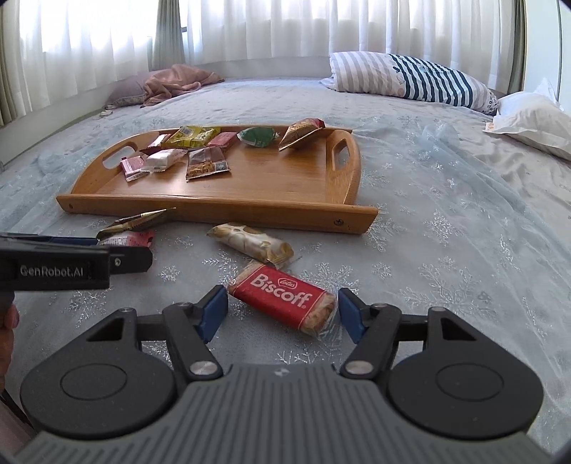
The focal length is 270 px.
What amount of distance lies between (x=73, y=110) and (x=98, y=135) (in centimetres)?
85.9

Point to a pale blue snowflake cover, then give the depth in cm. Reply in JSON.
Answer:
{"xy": [445, 232], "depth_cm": 21.6}

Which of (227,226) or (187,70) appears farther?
(187,70)

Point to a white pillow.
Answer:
[535,118]

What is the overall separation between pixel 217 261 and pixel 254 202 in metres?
0.06

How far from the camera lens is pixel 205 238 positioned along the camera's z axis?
0.22 meters

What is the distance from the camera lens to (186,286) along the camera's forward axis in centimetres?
17.5

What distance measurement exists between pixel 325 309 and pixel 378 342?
6.4cm

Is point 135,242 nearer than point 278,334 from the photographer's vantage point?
No

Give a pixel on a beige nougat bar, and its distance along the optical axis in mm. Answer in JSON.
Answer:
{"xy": [250, 245], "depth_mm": 191}

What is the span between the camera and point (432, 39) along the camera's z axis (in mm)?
1092

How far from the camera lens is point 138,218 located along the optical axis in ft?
0.67

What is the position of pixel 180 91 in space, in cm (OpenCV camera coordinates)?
(-45.8, -61.0, 101.3)

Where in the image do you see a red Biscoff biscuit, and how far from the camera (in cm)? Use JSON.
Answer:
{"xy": [286, 298], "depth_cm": 13.7}

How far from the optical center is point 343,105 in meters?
0.73

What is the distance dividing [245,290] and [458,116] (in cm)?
103.5

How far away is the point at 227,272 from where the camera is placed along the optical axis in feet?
0.61

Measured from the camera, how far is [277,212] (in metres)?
0.22

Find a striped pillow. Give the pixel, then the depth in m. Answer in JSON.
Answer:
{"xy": [410, 77], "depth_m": 0.958}

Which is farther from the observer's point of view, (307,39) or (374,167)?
(307,39)

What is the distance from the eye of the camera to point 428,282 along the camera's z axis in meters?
0.17

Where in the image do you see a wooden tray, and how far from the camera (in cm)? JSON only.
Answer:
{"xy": [271, 186], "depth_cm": 27.8}

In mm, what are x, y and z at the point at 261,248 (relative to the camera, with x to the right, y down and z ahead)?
(-15, 14, 186)
